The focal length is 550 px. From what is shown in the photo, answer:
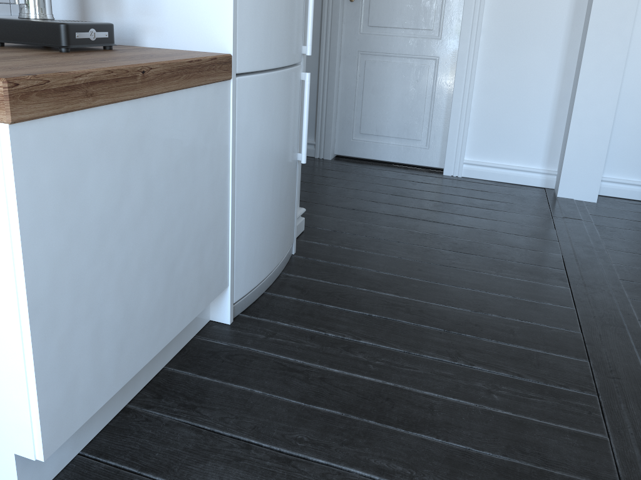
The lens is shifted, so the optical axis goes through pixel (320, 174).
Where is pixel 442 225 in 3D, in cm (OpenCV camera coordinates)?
(62, 26, 281)

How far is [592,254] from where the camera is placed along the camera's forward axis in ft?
8.33

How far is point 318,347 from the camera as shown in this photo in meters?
1.72

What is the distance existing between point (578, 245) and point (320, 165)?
68.2 inches

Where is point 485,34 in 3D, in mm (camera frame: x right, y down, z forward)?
(1035, -878, 3460)

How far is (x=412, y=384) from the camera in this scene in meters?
1.57

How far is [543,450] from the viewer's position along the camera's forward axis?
4.45 feet

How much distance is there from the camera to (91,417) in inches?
51.0

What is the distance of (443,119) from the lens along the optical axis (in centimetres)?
372

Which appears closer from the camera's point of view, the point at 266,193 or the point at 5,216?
the point at 5,216

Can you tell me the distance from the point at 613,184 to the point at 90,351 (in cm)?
327

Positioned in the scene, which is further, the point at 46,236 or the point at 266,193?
the point at 266,193

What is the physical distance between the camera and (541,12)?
131 inches

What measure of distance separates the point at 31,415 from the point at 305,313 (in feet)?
3.29

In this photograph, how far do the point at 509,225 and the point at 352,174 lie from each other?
112 cm

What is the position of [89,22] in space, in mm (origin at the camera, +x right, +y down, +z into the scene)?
(-595, -392, 1419)

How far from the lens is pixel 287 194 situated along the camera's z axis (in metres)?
2.13

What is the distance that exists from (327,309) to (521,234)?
4.19 feet

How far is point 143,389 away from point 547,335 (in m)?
1.30

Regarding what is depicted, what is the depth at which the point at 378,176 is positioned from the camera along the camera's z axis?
3615 mm

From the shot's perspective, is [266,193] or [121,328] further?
[266,193]

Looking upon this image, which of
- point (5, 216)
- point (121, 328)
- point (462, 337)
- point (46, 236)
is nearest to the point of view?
point (5, 216)

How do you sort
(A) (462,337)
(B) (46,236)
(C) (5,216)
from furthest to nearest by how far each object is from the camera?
(A) (462,337), (B) (46,236), (C) (5,216)
